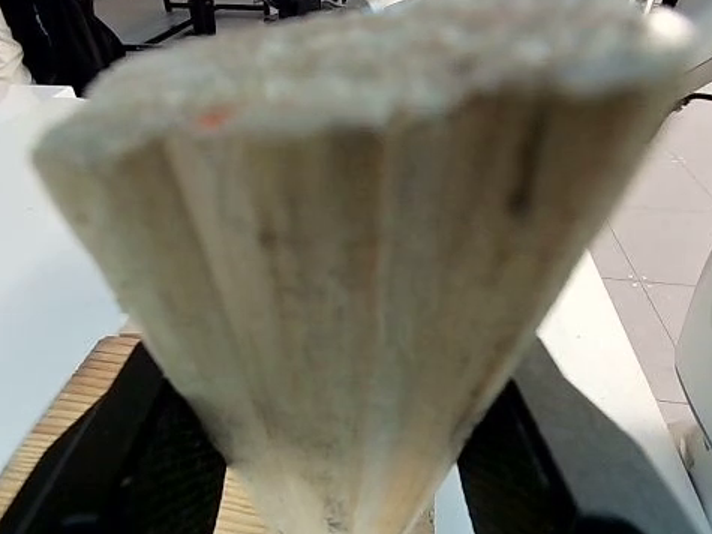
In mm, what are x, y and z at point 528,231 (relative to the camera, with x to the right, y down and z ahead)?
(17, -3, 46)

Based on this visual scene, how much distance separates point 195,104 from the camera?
42mm

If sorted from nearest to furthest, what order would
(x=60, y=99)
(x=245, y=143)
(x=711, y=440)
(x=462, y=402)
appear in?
(x=245, y=143)
(x=462, y=402)
(x=711, y=440)
(x=60, y=99)

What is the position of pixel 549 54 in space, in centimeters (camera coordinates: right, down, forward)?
(1.6, -1.8, 4.0)

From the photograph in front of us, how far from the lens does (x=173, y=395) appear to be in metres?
0.060

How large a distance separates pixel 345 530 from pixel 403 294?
0.221ft

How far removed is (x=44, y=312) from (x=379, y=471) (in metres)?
0.389

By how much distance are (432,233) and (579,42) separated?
0.064ft

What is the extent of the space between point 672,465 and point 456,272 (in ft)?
1.032

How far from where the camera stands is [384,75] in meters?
0.042

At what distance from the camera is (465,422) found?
6.4 cm

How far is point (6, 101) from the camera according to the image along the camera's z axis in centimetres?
73.8

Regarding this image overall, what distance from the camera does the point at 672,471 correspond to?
27.7 centimetres

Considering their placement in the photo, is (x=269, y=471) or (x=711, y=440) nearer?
(x=269, y=471)

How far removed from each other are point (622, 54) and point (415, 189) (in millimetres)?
19

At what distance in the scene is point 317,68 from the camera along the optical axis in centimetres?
4.4

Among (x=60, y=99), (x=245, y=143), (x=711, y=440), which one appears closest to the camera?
(x=245, y=143)

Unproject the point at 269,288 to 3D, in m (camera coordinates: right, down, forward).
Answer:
(-0.010, 0.002, 0.049)

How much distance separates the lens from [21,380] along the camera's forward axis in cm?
30.7

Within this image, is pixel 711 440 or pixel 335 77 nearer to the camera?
pixel 335 77

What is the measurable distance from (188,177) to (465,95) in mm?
25

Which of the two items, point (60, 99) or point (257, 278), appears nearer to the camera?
point (257, 278)

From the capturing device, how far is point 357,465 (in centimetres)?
6.9
